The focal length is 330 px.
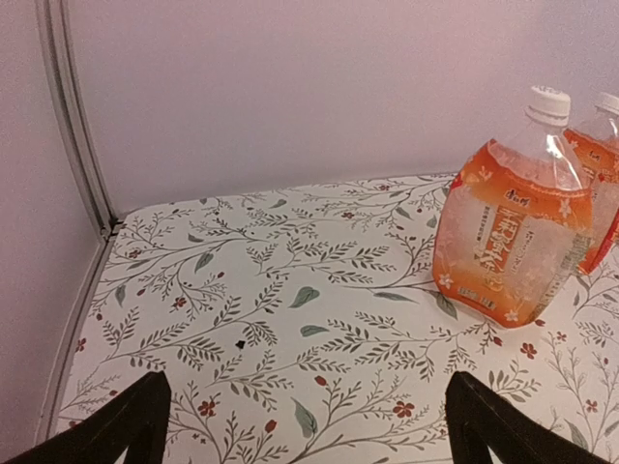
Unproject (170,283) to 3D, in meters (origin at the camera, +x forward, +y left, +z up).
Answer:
(0.311, 0.137, -0.056)

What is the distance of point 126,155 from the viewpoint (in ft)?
1.331

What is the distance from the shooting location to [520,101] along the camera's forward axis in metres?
0.481

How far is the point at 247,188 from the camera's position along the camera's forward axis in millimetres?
476

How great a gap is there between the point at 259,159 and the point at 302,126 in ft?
0.247

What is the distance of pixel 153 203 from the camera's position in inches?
17.95

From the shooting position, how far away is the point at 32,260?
25.7 centimetres

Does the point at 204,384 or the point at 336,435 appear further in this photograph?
the point at 204,384

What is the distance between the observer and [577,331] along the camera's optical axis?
9.16 inches

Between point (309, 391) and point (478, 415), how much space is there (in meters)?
0.169

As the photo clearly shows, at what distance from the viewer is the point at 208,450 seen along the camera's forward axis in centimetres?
17.8

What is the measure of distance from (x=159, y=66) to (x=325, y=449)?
435 mm

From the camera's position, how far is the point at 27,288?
241 millimetres

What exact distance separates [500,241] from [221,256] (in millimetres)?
269

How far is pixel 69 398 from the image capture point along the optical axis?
0.195 m

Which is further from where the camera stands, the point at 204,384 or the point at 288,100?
the point at 288,100

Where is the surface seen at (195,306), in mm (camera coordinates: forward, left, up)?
(286, 102, -72)

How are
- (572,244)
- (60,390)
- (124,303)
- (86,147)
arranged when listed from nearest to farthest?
(572,244), (60,390), (124,303), (86,147)

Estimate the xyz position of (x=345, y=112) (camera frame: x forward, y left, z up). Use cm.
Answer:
(44.2, -5.5, 16.2)

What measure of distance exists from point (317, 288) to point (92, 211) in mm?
339

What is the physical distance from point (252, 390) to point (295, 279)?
12.0cm

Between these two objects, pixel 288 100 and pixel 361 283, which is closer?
pixel 361 283

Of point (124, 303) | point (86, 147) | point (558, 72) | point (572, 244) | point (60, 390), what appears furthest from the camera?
point (558, 72)
